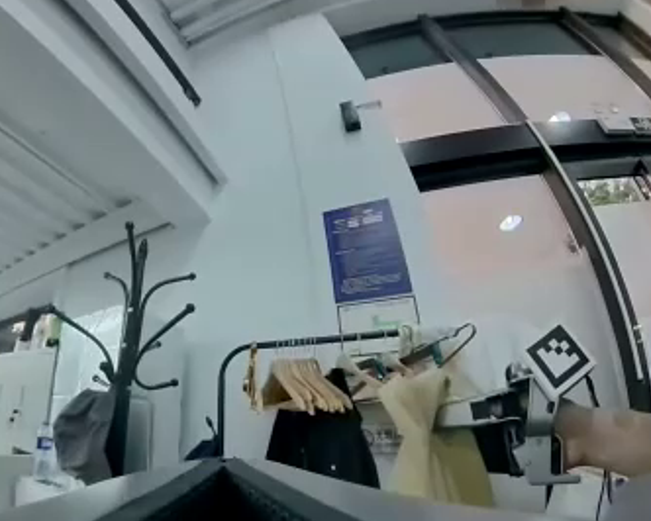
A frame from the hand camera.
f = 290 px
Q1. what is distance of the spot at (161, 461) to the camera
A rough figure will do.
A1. 0.80 m

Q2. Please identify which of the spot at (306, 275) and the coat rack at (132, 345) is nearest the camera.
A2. The coat rack at (132, 345)

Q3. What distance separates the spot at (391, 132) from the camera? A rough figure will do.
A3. 1.59 m

